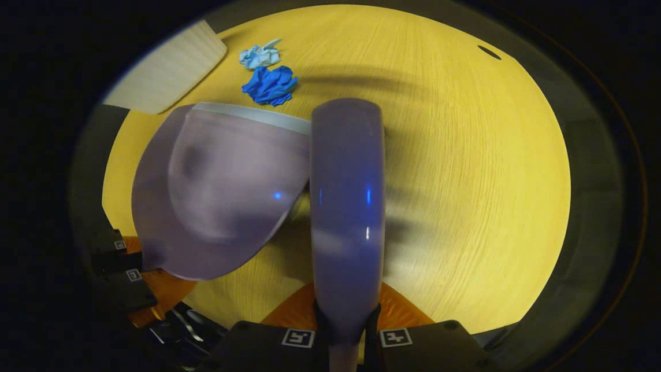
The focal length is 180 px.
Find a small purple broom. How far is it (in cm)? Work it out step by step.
Location: (347, 194)
Edge pixels: (312, 251), (383, 251)
Size in pixels = 383 - 312 = 71 px
Real size ≈ 3.4 cm
Distance = focal length * real size / size in pixels = 180 * 3.4 / 71 = 8.6 cm
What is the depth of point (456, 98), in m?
0.113
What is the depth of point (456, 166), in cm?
11.9
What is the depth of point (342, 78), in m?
0.123
